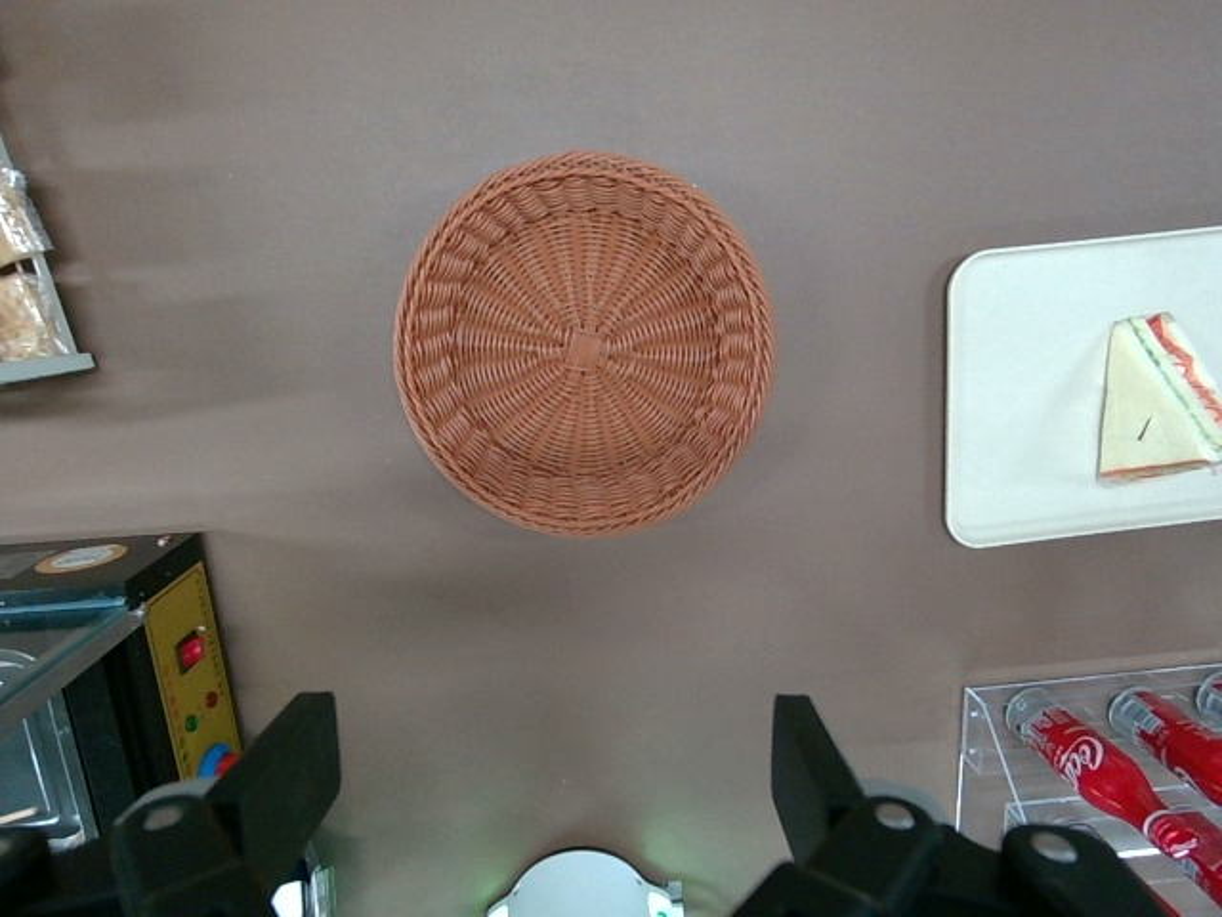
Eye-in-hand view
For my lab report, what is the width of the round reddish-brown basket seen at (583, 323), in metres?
Around 0.288 m
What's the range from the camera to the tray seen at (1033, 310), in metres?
Around 0.638 m
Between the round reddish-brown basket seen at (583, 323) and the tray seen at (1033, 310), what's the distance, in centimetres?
Around 39.1 cm
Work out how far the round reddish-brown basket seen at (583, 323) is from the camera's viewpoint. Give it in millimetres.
Around 605 mm
